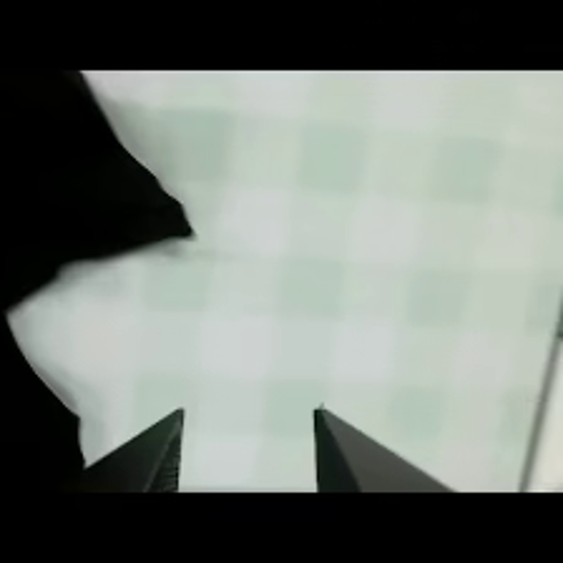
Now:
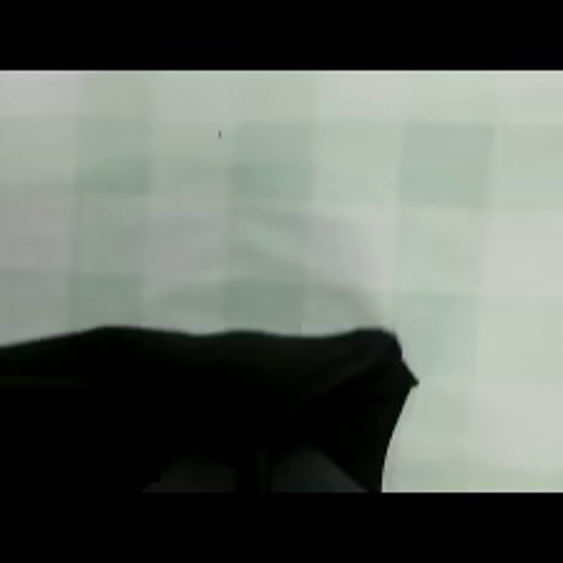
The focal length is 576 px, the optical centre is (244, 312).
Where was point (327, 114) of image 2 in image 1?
out of view
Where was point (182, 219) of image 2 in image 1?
out of view
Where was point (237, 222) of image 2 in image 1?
out of view
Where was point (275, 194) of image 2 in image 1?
out of view
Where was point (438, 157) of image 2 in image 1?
out of view
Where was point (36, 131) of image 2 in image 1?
out of view
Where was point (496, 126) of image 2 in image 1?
out of view
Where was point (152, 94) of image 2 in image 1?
out of view
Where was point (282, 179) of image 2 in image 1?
out of view
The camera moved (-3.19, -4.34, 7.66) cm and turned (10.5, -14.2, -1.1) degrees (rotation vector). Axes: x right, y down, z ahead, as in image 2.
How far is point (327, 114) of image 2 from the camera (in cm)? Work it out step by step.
In image 1: out of view, so can't triangulate
Depth by eye ≈ 25.9 cm
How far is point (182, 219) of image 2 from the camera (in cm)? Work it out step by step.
In image 1: out of view, so can't triangulate
Depth by eye ≈ 26.5 cm
